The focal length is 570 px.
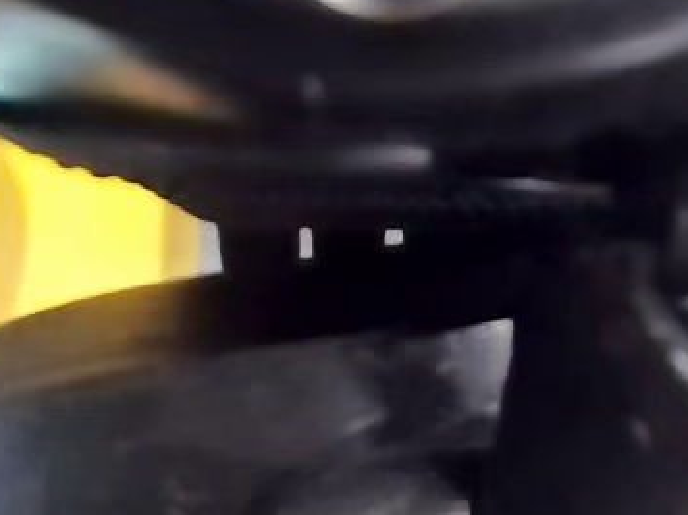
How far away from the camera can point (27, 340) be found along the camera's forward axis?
90 mm

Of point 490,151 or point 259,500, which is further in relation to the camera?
point 259,500

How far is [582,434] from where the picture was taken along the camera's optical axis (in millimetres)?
54

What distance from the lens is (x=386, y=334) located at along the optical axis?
82 mm

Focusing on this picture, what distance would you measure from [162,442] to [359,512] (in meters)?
0.04

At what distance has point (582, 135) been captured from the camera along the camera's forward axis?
51mm

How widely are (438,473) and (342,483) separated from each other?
1.7cm

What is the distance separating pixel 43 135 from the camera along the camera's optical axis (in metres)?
0.06

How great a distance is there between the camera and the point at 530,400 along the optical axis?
64 mm

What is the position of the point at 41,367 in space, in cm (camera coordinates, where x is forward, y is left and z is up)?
(8.2, 4.1, -1.5)

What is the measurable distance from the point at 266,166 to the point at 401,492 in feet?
0.21

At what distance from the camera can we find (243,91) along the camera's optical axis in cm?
5.1

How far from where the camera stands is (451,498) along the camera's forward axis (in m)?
0.10

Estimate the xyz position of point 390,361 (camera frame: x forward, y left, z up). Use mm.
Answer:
(87, -7, -16)

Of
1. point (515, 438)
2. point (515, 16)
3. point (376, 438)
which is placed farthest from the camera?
point (376, 438)

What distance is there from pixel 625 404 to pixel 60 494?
0.09 metres

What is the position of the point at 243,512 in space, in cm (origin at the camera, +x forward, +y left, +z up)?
(9.6, 1.7, -4.4)

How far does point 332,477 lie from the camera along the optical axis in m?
0.10

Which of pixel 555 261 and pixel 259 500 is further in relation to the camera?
pixel 259 500

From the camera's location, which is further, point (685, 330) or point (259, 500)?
point (259, 500)

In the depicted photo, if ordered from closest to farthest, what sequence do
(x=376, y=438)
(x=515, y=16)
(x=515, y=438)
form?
(x=515, y=16), (x=515, y=438), (x=376, y=438)

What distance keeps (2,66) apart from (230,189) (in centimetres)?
2.1

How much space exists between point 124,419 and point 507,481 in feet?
0.20
